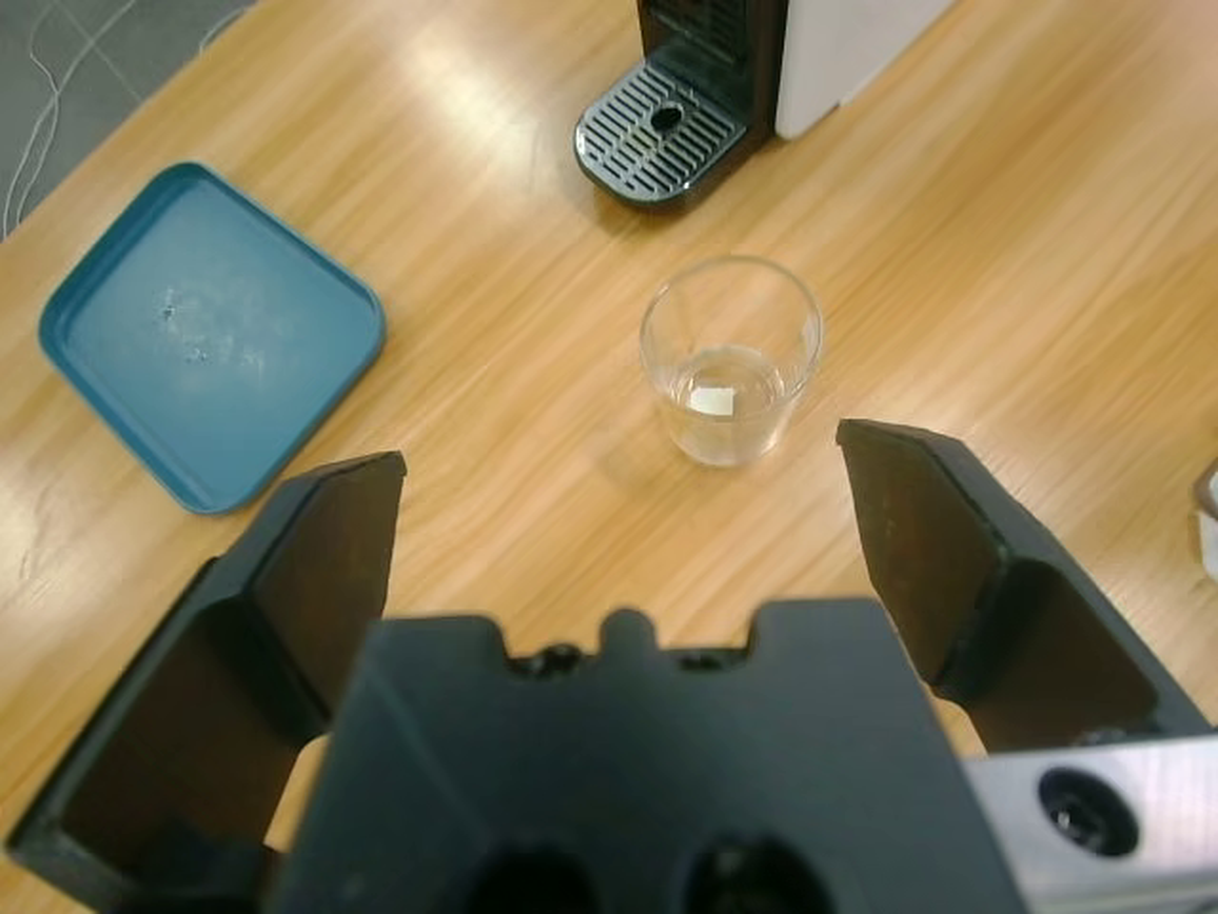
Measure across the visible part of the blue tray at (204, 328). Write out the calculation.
Actual span ≈ 17.1 cm
Edge pixels: (120, 435), (293, 233)
Span in the image = √((293 - 120)² + (435 - 233)²) = 266 px
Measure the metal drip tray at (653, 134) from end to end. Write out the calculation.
Actual span ≈ 7.6 cm
Edge pixels: (604, 184), (697, 91)
Span in the image = √((697 - 604)² + (184 - 91)²) = 132 px
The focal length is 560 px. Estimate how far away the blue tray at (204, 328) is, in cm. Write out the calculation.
Distance from the camera = focal length · actual span / span in the image = 560 · 17.1 / 266 = 36.0 cm
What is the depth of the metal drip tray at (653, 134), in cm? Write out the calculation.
Distance from the camera = focal length · actual span / span in the image = 560 · 7.6 / 132 = 32.2 cm
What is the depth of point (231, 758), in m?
0.072
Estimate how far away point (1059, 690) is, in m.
0.070
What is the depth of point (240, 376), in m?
0.356
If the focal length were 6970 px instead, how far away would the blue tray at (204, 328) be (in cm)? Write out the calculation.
Distance from the camera = focal length · actual span / span in the image = 6970 · 17.1 / 266 = 448.1 cm
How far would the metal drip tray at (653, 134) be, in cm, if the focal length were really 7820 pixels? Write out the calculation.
Distance from the camera = focal length · actual span / span in the image = 7820 · 7.6 / 132 = 450.2 cm
